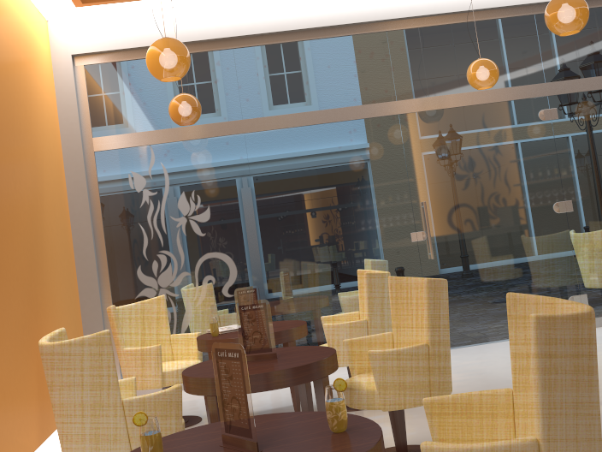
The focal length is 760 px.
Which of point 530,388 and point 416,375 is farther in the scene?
point 416,375

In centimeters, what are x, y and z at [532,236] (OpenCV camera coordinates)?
(244, 11, 805)

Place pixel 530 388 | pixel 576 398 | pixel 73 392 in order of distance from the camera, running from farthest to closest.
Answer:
pixel 73 392 > pixel 530 388 > pixel 576 398

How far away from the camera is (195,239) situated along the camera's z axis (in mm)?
7733

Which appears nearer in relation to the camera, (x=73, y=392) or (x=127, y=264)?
(x=73, y=392)

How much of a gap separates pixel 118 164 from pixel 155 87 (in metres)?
0.88

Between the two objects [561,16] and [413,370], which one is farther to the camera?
[561,16]

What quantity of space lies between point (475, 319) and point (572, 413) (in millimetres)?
5896

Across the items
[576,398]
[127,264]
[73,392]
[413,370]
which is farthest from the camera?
[127,264]

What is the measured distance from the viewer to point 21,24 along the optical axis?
6.51 metres

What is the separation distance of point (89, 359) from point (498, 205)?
17.9ft

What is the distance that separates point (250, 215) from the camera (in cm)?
779

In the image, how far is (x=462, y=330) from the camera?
795 centimetres

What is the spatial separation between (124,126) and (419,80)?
3.12 metres

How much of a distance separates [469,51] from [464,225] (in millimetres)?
1859

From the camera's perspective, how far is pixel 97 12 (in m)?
7.55

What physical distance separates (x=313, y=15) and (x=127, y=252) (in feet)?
10.2

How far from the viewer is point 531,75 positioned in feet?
26.6

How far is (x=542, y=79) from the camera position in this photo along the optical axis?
812cm

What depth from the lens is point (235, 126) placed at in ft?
25.6

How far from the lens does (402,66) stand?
799 centimetres

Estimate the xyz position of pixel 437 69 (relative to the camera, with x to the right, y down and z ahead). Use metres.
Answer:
(1.45, -1.66, 8.02)

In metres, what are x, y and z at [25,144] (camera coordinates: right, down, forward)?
(-2.25, -0.67, 6.14)
